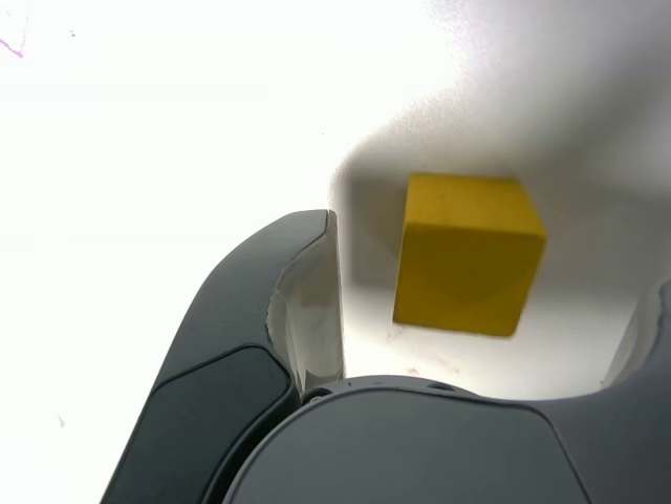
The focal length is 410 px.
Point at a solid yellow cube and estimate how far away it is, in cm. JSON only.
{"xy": [474, 231], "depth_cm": 11.8}
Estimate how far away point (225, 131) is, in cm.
15.7
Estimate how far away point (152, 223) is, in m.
0.188
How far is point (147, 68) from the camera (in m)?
0.150
